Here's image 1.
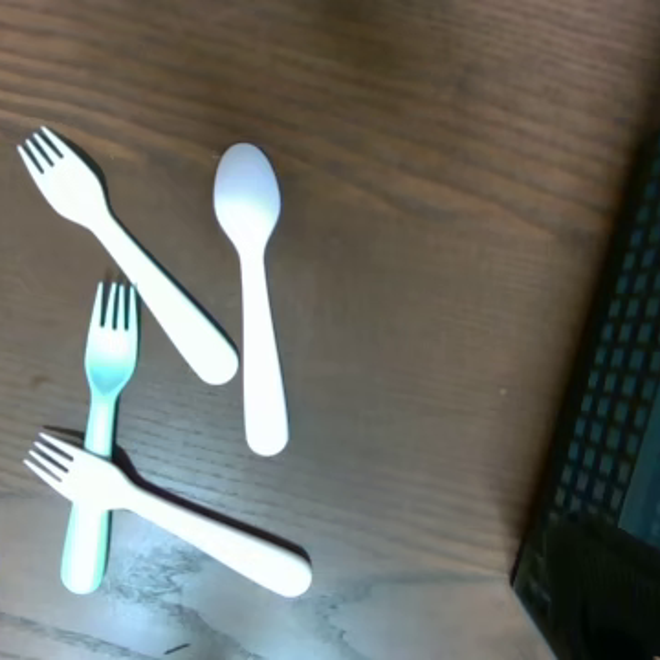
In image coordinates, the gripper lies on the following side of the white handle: right.
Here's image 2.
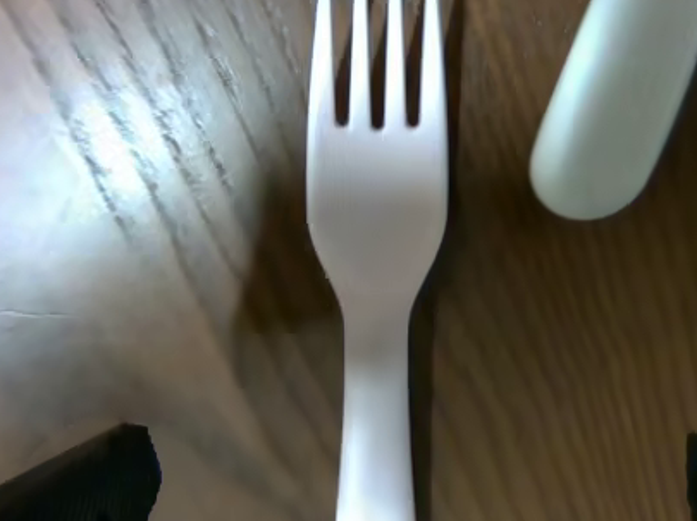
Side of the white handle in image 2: right.
